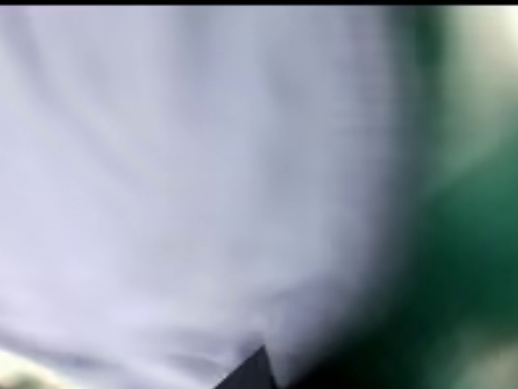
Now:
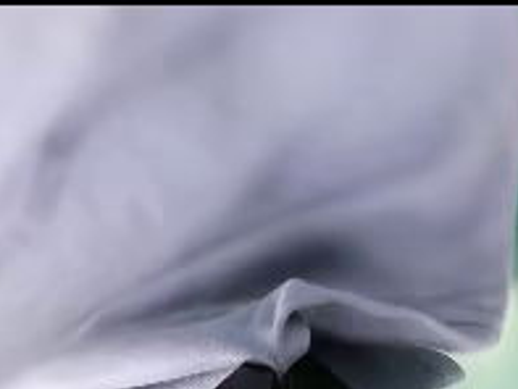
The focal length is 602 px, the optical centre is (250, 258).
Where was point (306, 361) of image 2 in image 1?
on the gripper
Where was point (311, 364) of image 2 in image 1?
on the gripper
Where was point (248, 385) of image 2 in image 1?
on the gripper
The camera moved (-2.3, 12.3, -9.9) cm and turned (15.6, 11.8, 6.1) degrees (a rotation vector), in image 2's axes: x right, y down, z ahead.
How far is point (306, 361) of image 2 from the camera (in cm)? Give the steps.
In image 1: it moves with the camera, so can't triangulate
Depth ≈ 17.5 cm
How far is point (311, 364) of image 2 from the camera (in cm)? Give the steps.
In image 1: it moves with the camera, so can't triangulate
Depth ≈ 17.2 cm
